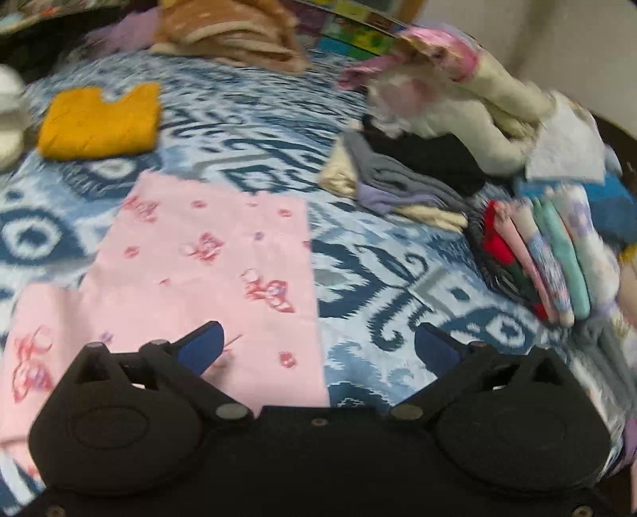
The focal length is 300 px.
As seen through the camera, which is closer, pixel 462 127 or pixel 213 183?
pixel 213 183

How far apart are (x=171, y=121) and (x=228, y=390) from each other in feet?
1.496

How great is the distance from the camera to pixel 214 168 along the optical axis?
0.373 meters

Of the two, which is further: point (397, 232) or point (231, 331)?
point (397, 232)

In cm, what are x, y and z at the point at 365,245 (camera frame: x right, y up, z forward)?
(5.8, 1.3, 37.5)

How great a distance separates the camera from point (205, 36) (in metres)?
0.708

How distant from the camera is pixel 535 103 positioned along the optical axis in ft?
2.089

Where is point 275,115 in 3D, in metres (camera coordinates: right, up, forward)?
(-0.097, 0.303, 0.587)

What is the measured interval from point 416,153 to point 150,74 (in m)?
0.717

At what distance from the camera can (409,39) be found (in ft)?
2.089

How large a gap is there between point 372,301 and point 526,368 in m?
0.244

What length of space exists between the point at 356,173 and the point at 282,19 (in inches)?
35.56

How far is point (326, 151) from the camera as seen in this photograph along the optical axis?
20.71 inches

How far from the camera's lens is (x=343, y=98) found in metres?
0.907

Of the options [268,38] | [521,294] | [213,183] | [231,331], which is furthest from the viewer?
[268,38]

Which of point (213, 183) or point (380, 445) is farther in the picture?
point (213, 183)

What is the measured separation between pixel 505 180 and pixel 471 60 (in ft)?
1.426

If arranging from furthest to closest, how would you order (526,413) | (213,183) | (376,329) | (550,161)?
(550,161), (213,183), (376,329), (526,413)

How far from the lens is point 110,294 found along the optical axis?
7.85 inches

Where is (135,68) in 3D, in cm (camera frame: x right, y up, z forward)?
(-53.1, 54.0, 60.3)

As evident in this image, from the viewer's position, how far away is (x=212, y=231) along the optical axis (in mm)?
291

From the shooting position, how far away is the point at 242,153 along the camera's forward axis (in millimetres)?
421

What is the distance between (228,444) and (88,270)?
0.814 ft
